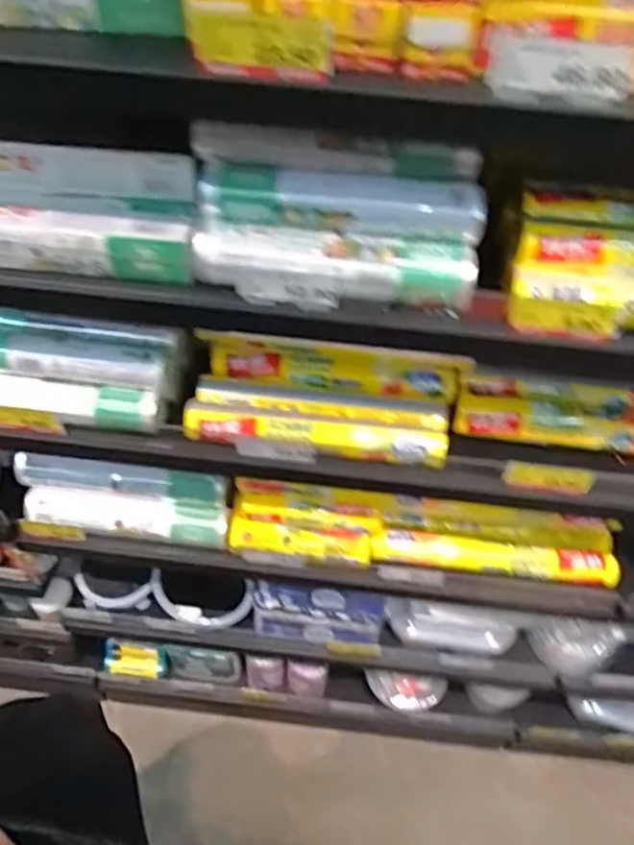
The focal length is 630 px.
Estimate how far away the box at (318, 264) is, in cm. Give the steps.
Opposite edges: (191, 255), (476, 285)
True size ~ 26.8 cm
Size in the image = sqrt((476 - 191)**2 + (285 - 255)**2) = 287 px
Depth = focal length * true size / size in the image = 630 * 26.8 / 287 = 58.8 cm
